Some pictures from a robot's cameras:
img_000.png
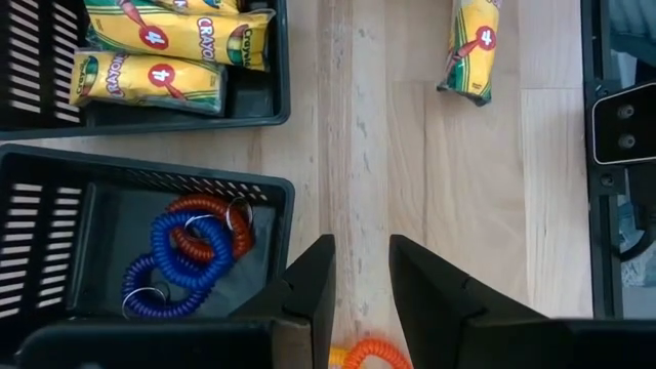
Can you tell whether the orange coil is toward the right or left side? left
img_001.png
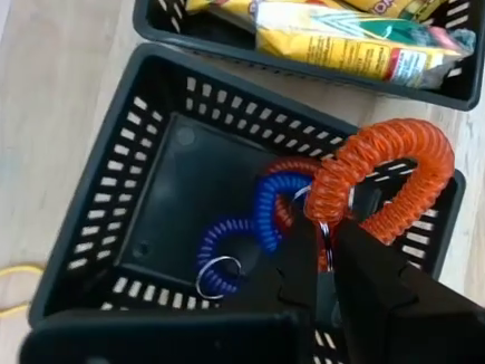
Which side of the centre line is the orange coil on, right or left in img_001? right
